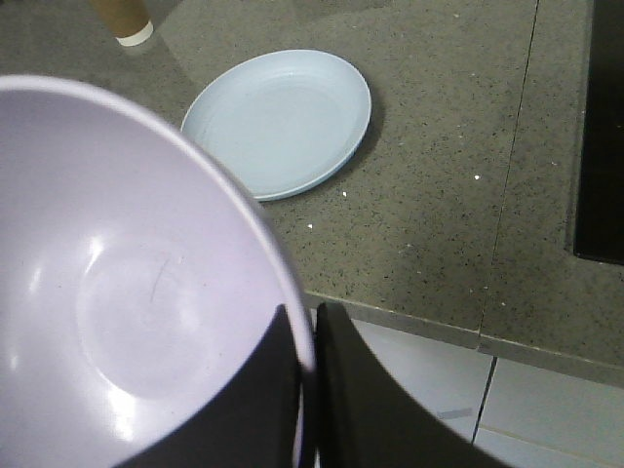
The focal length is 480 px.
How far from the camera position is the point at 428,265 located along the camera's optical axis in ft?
1.397

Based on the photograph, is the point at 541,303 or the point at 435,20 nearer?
the point at 541,303

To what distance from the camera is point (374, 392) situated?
7.8 centimetres

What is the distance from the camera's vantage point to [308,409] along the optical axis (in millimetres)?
96

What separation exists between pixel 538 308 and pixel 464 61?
30.1 cm

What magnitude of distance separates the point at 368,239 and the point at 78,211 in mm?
327

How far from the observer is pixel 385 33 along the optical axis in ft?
2.013

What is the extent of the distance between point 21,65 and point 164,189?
80.1 centimetres

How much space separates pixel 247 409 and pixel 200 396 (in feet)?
0.284

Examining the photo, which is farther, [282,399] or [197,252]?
[197,252]

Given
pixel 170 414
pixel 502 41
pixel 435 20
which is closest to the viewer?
pixel 170 414

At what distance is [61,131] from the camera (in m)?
0.129

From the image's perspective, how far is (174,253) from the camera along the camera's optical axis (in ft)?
0.498

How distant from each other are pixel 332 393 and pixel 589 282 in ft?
1.230

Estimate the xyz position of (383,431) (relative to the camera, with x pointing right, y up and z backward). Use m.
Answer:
(0.009, -0.029, -0.067)

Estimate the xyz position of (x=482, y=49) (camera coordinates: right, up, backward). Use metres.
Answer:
(0.192, 0.194, -0.557)

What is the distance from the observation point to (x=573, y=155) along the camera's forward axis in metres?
0.453

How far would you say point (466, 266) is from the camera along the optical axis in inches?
16.43

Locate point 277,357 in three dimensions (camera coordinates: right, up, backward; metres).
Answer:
(-0.007, -0.026, -0.089)

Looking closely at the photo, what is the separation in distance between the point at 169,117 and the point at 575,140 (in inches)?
18.22

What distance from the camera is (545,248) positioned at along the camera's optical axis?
41.1 cm

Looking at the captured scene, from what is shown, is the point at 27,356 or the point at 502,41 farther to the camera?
the point at 502,41

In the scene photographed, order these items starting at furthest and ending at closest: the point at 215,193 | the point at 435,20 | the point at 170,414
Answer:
the point at 435,20 → the point at 170,414 → the point at 215,193
